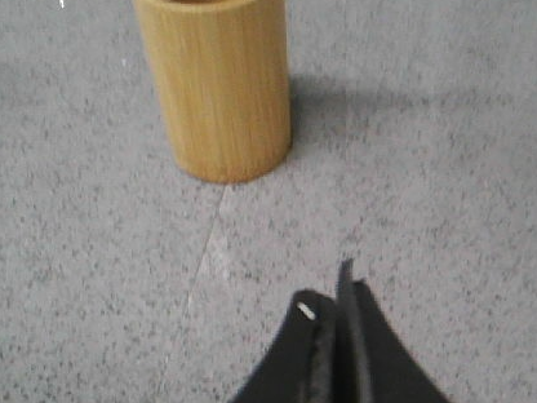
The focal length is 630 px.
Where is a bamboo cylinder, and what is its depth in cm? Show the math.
Pixel: (214, 40)
Opposite edges: (152, 73), (286, 38)
Size in the image = √((286 - 152)² + (73 - 38)²) = 138 px
True size ≈ 7.7 cm
Distance = focal length · true size / size in the image = 630 · 7.7 / 138 = 35.2 cm
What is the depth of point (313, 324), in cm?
9.7
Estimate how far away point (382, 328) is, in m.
0.096
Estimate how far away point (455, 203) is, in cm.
38.9
